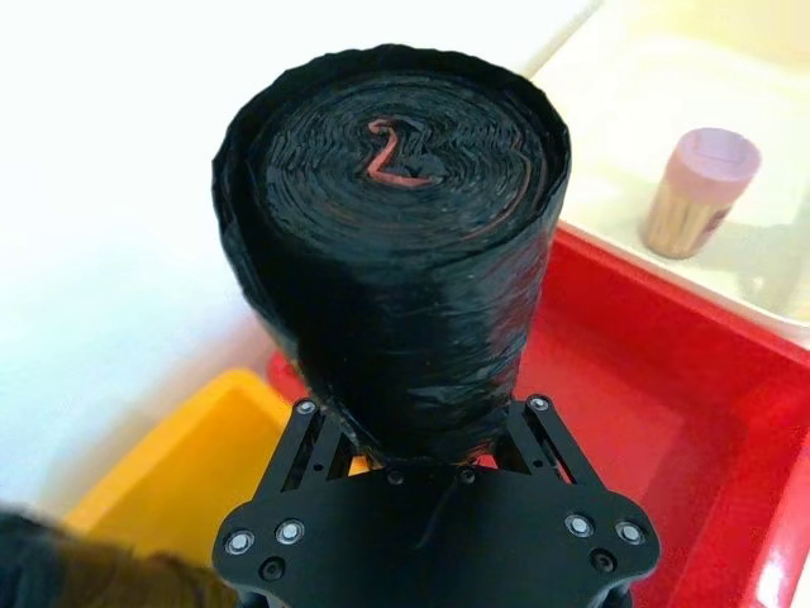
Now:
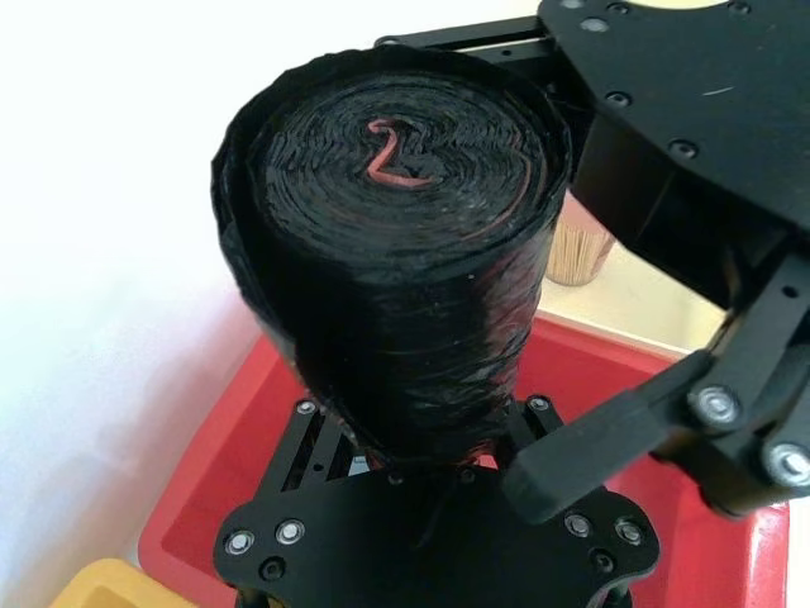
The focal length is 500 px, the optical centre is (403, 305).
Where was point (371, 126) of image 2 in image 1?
moved
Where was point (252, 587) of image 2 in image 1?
on the gripper
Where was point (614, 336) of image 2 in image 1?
[702, 292]
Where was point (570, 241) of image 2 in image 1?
[676, 209]
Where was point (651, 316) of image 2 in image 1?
[746, 298]
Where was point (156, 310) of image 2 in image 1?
hidden
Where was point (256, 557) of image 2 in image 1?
on the gripper
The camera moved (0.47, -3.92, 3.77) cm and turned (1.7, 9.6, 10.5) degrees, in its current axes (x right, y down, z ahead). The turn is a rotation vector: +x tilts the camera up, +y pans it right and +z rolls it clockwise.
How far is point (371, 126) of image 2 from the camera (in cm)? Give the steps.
Match in image 1: it moved, so can't triangulate
Estimated depth ≈ 8.4 cm
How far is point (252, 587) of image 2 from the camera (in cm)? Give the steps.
Match in image 1: it moves with the camera, so can't triangulate
Estimated depth ≈ 9.9 cm
